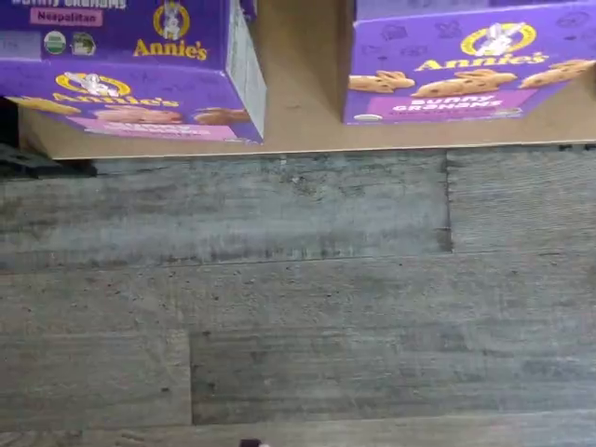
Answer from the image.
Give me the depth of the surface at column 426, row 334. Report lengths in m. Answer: About 0.501 metres
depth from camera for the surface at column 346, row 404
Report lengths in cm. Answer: About 50.1 centimetres
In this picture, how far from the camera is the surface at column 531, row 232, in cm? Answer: About 50.3 centimetres
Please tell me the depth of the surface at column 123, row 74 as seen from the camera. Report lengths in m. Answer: About 0.257 metres
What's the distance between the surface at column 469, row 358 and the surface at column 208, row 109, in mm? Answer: About 326 millimetres
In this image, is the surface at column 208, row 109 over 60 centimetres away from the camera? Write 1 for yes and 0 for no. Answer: 0
